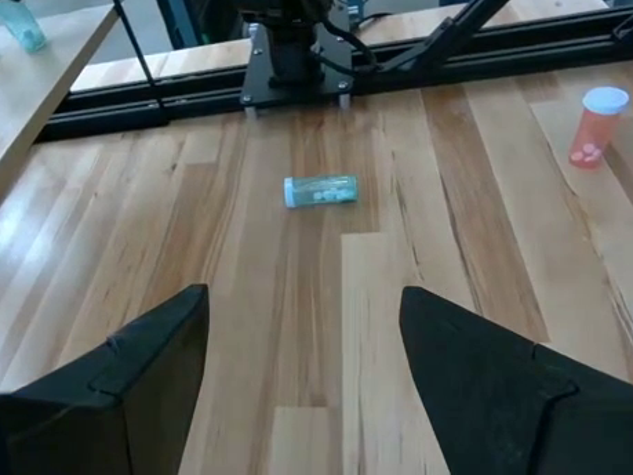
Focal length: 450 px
As a diptych made by cutting this image in two, which panel shows the small pink-bodied bottle @ 606,101, right or left?

Right.

If the gripper's lateral error is its position minus the small pink-bodied bottle @ 606,101's, with leftward positive in the camera view, is that error positive or negative?

Positive.

